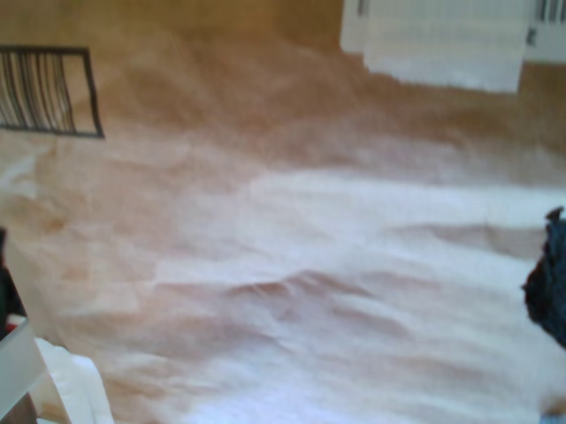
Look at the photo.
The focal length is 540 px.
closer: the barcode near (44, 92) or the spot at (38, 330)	barcode near (44, 92)
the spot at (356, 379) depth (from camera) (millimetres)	297
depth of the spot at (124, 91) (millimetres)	215
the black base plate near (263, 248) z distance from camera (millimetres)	Not in frame.
